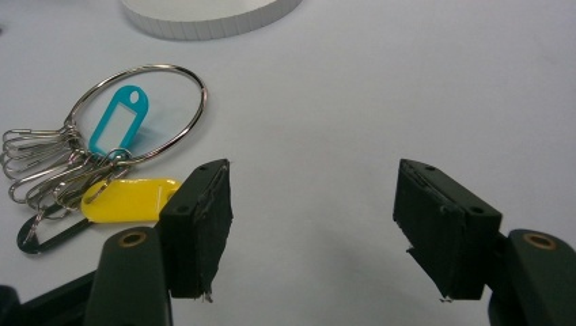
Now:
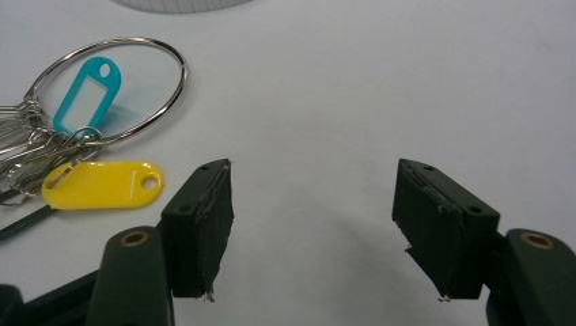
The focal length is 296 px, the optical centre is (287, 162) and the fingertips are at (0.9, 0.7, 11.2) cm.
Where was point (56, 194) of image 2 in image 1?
[93, 209]
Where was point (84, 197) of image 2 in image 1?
[117, 211]
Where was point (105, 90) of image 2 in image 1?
[134, 114]
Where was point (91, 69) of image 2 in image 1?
[122, 97]
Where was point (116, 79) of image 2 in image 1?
[144, 104]
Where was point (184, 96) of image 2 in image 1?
[204, 117]
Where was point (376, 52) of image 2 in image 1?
[383, 69]
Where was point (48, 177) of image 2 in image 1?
[86, 193]
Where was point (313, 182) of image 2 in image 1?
[319, 194]
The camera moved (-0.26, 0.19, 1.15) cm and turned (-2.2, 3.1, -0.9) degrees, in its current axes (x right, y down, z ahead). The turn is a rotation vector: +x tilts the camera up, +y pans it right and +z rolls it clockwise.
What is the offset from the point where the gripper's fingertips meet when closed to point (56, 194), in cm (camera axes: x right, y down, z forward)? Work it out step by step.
Same point in image 1: (93, 209)
Lens distortion: small
Without the rotation = (93, 209) rotated by (2.2, -3.1, 0.9) degrees = (70, 196)
Disparity in x = 70 - 56 = 14 px
Pixels from centre = 70 - 287 = -217 px
Depth = (focal length * move right - pixels from centre * move ahead) / disparity = (296 * (-0.26) - (-217) * 1.15) / 14 = (-76.96 - (-249.55)) / 14 = 172.59 / 14 = 12.3 cm
Right of the camera = (x - centre x) * depth / focal length = (56 - 287) * 12.3 / 296 = -9.6 cm
Down from the camera = (y - centre y) * depth / focal length = (194 - 162) * 12.3 / 296 = 1.3 cm
Offset = (right, down, depth) - fingertips = (-9.6, 1.3, 12.3) - (0.9, 0.7, 11.2) = (-10.5, 0.6, 1.1) cm
Would the fingertips close on that exact spot? no
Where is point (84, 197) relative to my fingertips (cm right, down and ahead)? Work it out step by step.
Same point in image 1: (117, 211)
Lens distortion: small
Without the rotation = (117, 211) rotated by (2.2, -3.1, 0.9) degrees = (95, 198)
Disparity in x = 95 - 84 = 11 px
Pixels from centre = 95 - 287 = -192 px
Depth = (focal length * move right - pixels from centre * move ahead) / disparity = (296 * (-0.26) - (-192) * 1.15) / 11 = (-76.96 - (-220.8)) / 11 = 143.84 / 11 = 13.1 cm
Right of the camera = (x - centre x) * depth / focal length = (84 - 287) * 13.1 / 296 = -9.0 cm
Down from the camera = (y - centre y) * depth / focal length = (197 - 162) * 13.1 / 296 = 1.5 cm
Offset = (right, down, depth) - fingertips = (-9.0, 1.5, 13.1) - (0.9, 0.7, 11.2) = (-9.9, 0.8, 1.9) cm
Would the fingertips close on that exact spot? no
